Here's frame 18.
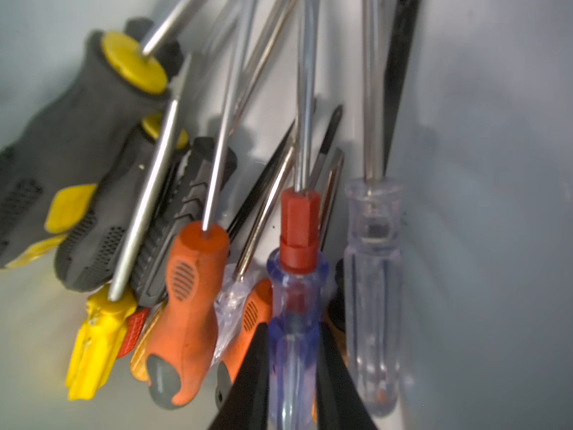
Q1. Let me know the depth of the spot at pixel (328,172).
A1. 92 mm.

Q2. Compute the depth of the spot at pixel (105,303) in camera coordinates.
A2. 101 mm.

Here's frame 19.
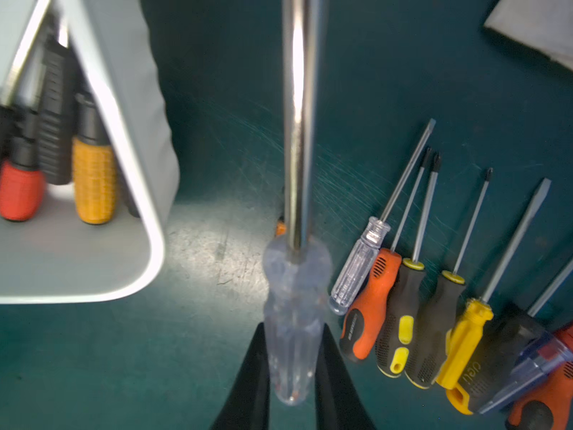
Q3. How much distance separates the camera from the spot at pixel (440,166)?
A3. 167 mm.

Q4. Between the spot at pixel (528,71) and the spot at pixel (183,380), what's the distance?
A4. 345 mm.

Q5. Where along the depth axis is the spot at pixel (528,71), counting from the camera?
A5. 152 mm.

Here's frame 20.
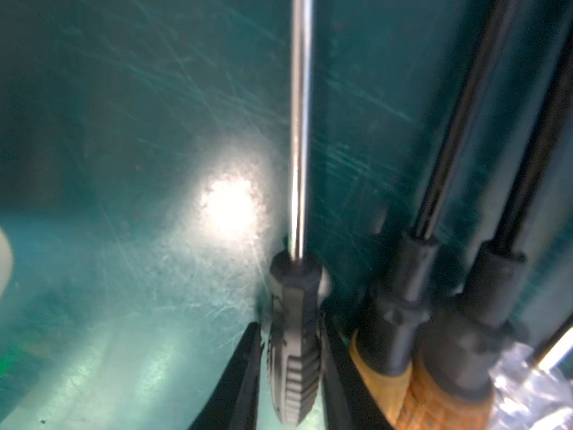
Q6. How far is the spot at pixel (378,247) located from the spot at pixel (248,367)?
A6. 51 mm.

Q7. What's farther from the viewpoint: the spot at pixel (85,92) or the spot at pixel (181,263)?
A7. The spot at pixel (181,263).

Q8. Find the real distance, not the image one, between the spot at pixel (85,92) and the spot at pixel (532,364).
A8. 155 mm.

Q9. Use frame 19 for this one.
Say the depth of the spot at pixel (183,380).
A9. 225 mm.

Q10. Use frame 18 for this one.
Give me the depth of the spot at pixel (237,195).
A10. 109 mm.

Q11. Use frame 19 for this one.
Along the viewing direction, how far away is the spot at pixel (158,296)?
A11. 204 mm.

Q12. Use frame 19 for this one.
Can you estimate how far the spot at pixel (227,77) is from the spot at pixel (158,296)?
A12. 172 mm.

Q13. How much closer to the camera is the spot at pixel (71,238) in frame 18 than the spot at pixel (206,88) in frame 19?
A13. 72 mm.

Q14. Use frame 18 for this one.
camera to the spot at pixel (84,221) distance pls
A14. 87 mm.

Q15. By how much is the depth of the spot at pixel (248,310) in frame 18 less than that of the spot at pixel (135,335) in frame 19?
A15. 108 mm.

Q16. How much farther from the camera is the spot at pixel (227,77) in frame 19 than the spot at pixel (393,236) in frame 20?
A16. 88 mm.

